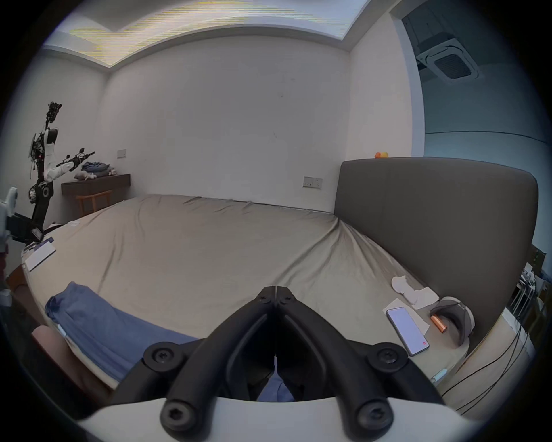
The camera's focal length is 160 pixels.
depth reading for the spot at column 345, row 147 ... 1.37 m
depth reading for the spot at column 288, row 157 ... 1.39 m
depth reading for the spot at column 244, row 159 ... 1.38 m
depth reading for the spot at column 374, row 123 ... 0.91 m
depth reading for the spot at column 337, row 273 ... 0.54 m
